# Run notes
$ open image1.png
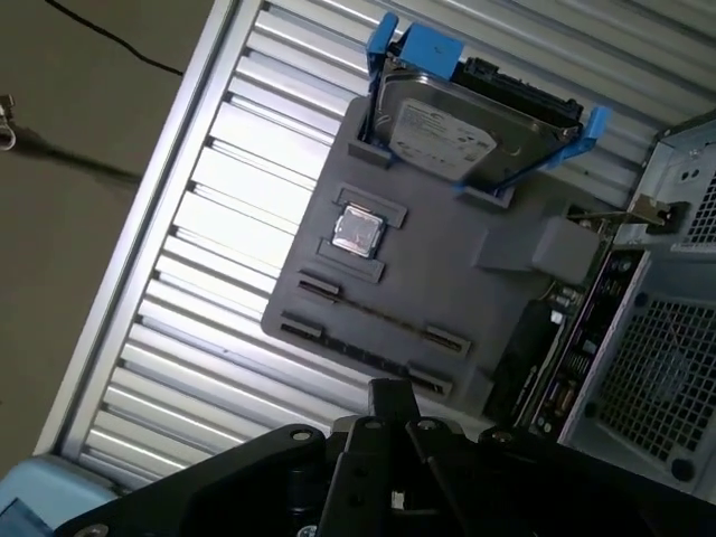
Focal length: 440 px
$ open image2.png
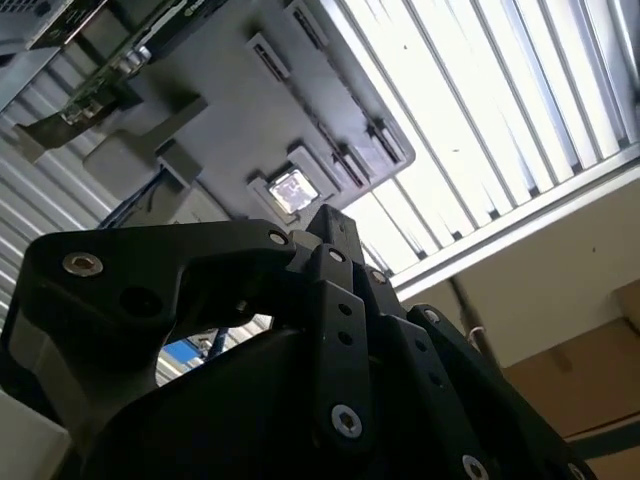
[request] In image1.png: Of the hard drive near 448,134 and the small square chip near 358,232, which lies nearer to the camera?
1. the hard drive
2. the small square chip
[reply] 1. the hard drive
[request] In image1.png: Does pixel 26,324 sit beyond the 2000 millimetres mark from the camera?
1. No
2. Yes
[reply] 1. No
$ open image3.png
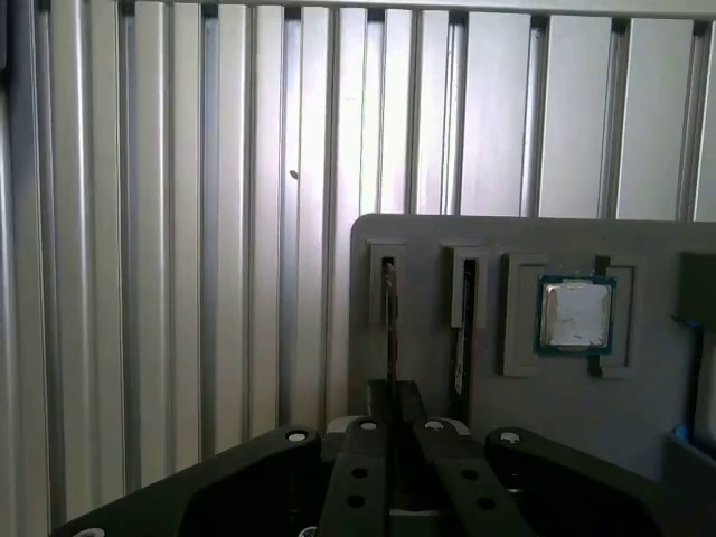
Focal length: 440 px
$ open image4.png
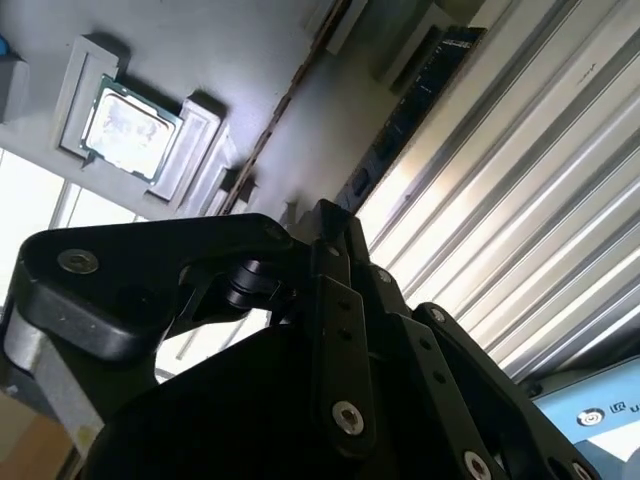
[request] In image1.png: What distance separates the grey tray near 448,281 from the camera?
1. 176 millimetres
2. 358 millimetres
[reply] 2. 358 millimetres
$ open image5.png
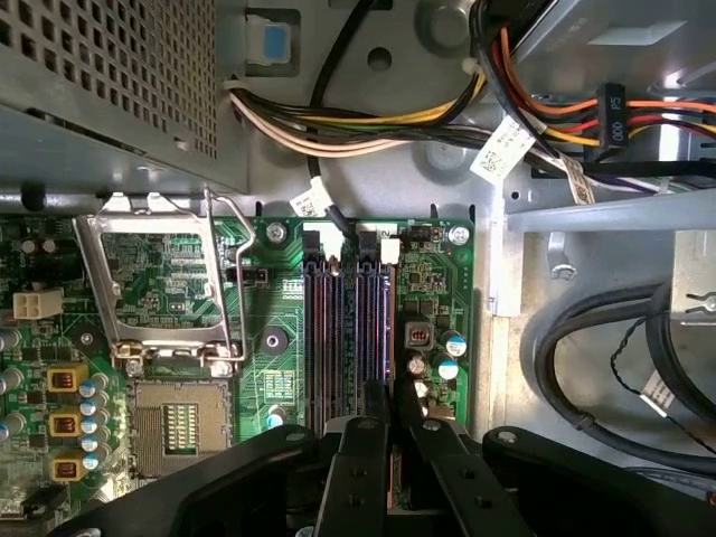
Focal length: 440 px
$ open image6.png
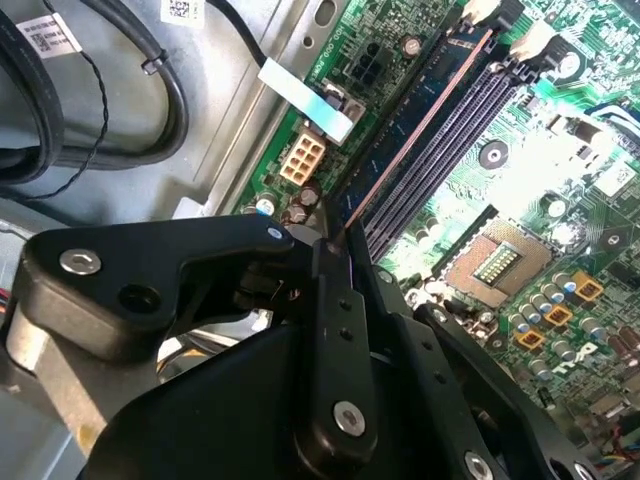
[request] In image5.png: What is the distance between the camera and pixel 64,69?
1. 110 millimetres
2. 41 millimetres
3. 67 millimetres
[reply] 3. 67 millimetres
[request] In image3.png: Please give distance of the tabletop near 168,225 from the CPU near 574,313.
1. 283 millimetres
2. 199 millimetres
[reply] 2. 199 millimetres
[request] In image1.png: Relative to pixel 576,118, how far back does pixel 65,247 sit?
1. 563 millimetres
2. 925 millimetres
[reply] 2. 925 millimetres
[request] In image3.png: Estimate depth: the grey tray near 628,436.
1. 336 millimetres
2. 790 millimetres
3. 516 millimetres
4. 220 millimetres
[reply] 4. 220 millimetres
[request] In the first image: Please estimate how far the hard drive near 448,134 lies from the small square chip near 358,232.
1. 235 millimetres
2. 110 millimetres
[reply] 2. 110 millimetres
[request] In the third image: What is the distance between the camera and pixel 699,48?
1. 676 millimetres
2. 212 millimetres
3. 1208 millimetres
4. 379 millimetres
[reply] 2. 212 millimetres
